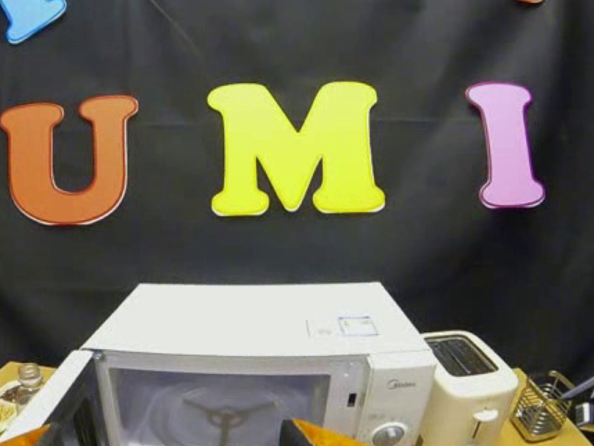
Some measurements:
The range from the camera to the point at (x=309, y=57) is 84 centimetres.
The point at (x=263, y=400) appears at a camera distance of 64 centimetres.
Straight-line distance, the point at (x=326, y=248) to the point at (x=201, y=171): 30 centimetres.
The 3D distance between the point at (x=43, y=112) and the point at (x=342, y=57) comes to 63 centimetres.
From where the picture was taken, the point at (x=326, y=248) is about 86 centimetres away.
The range from the camera to the point at (x=150, y=148) is 82 centimetres.
